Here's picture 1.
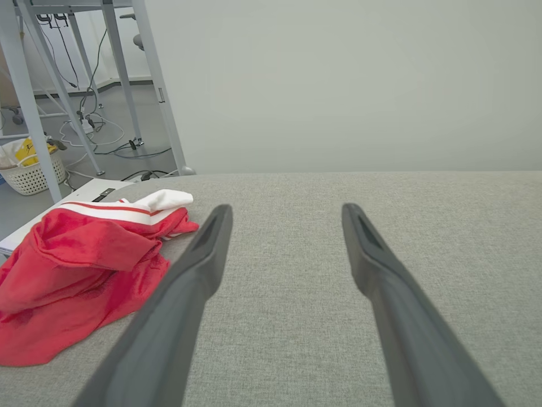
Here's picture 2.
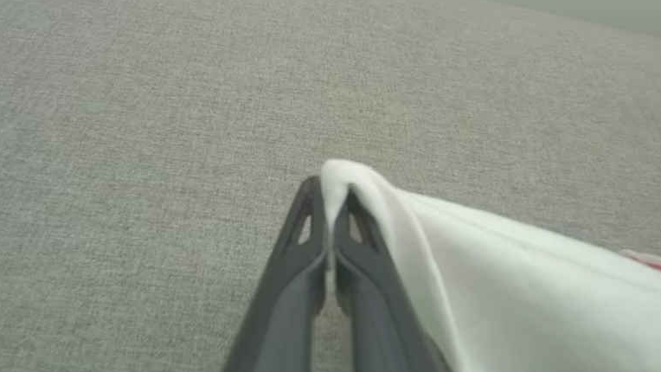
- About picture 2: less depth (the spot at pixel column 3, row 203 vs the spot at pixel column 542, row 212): the spot at pixel column 3, row 203
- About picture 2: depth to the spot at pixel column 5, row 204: 15 centimeters
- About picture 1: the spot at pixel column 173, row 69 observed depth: 61 centimeters
